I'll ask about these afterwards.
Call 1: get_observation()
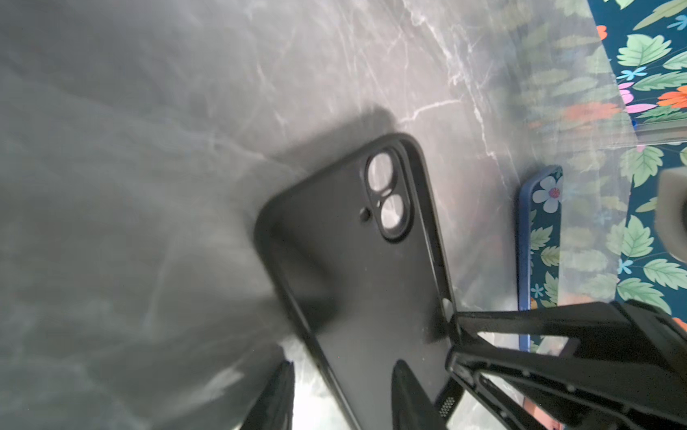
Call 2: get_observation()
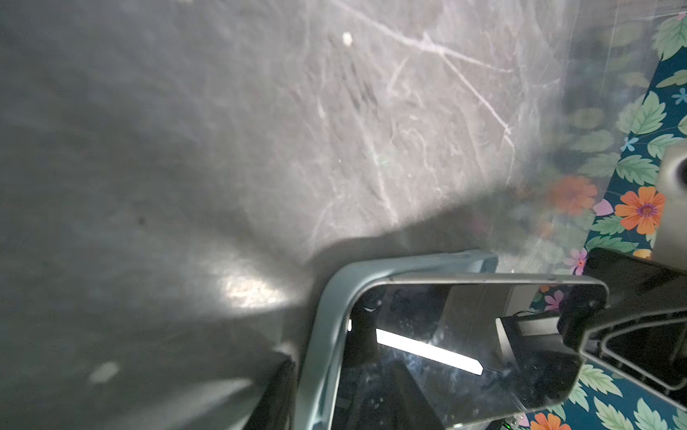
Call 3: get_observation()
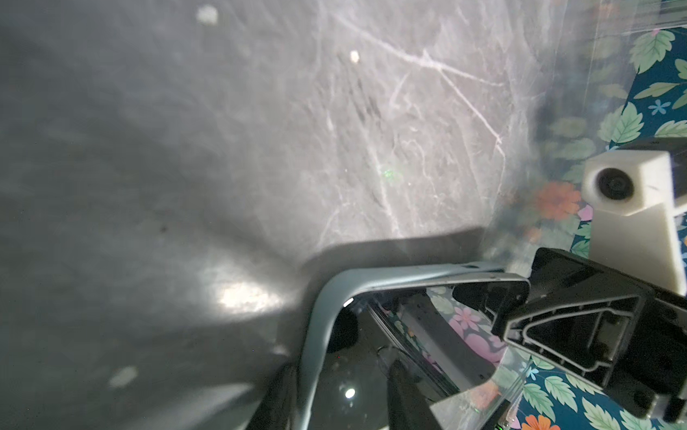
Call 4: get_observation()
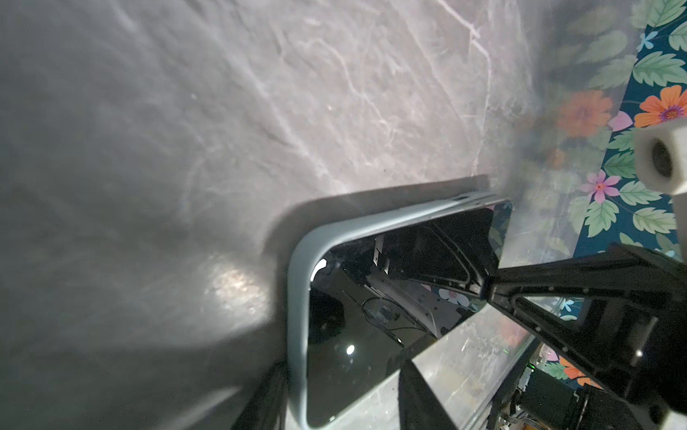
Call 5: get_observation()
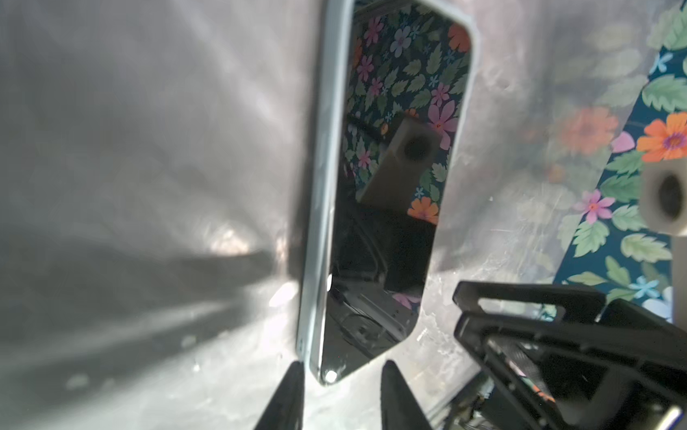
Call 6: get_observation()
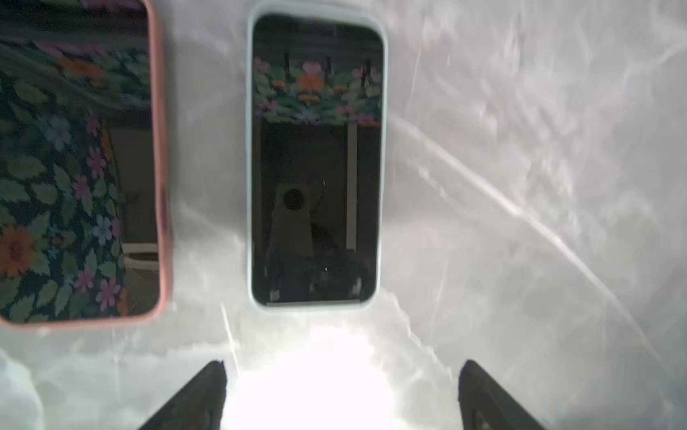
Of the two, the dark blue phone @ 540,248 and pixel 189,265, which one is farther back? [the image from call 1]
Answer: The dark blue phone @ 540,248.
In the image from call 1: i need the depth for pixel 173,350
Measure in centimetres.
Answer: 7.5 centimetres.
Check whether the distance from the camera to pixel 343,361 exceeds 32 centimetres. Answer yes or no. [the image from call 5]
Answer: No.
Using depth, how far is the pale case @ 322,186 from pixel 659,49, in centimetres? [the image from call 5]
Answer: 67.5 centimetres.
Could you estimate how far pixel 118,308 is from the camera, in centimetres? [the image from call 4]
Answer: 6.0 centimetres.
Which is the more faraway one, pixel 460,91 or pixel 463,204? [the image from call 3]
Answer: Pixel 463,204.
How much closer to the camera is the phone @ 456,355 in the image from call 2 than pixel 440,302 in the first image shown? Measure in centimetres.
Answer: 3.5 centimetres.
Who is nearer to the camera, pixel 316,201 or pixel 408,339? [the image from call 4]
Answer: Pixel 316,201.
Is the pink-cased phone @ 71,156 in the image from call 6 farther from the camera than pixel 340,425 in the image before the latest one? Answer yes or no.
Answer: No.
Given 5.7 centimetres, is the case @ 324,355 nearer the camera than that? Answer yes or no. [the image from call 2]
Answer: No.
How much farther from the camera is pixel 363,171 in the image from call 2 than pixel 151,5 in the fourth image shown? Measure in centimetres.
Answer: 4.0 centimetres.
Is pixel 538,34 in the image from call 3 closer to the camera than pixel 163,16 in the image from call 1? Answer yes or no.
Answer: No.
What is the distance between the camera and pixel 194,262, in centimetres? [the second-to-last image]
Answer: 8.4 centimetres.
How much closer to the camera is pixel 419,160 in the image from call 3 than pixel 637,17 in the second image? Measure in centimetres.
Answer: 17.9 centimetres.
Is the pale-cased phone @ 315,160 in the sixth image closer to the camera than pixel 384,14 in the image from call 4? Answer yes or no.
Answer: No.
